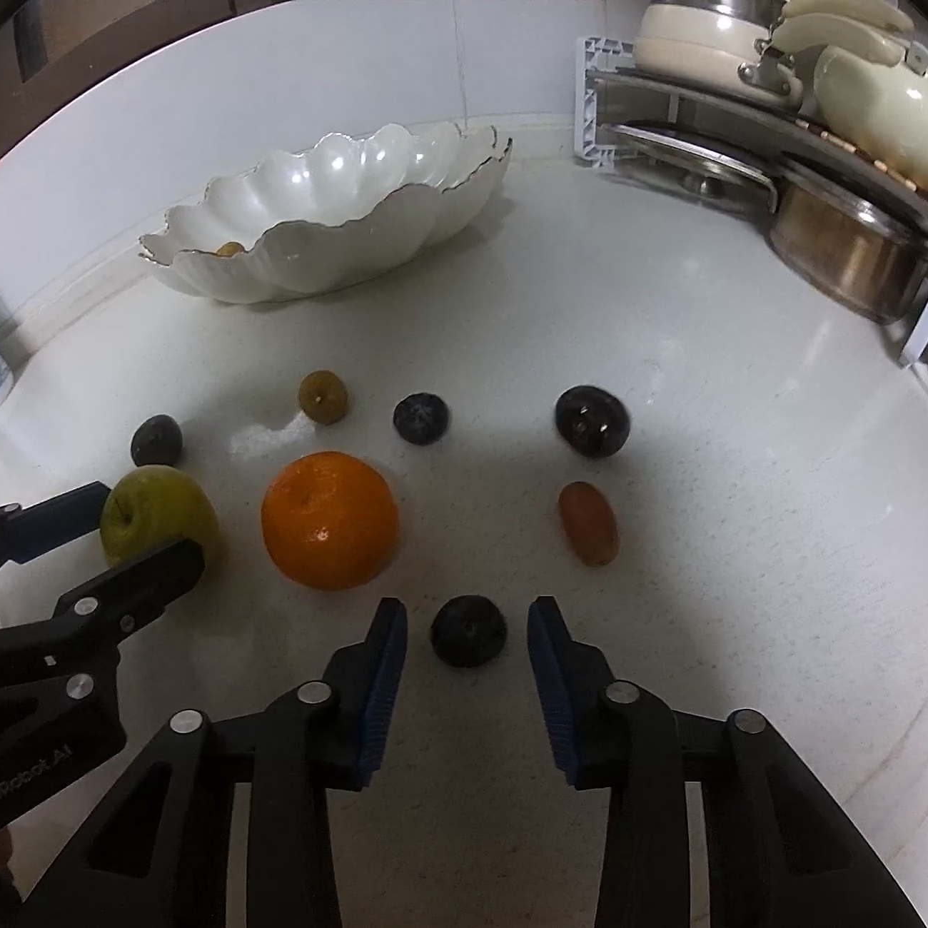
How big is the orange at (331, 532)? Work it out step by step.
Actual size: about 4.4 cm
Edges: (319, 453), (340, 589)
Size in the image = sqrt((340 - 319)^2 + (589 - 453)^2) = 138 px
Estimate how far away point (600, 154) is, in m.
0.379
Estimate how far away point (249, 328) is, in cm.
24.5
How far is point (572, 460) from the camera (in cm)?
16.8
